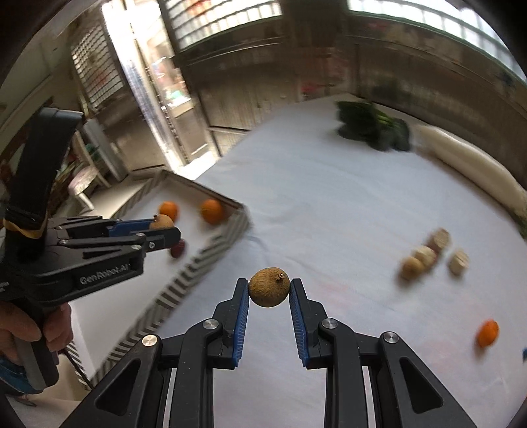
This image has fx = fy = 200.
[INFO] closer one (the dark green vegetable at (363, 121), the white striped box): the white striped box
